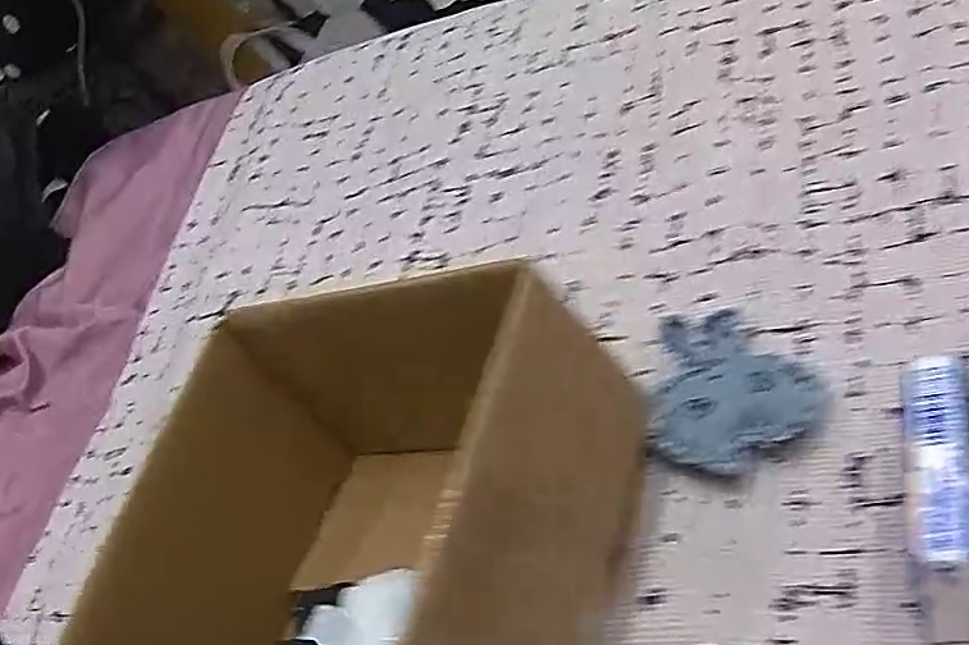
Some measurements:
To drag the blue-and-white pack toward the middle of the image, which side of it do you hold, left or right?
Options: right | left
left
If the small blue-grey cloth near x=737, y=390 were slid sideways to the farther side edge of the photo, which edge would it reach, left or right?
Options: left | right
left
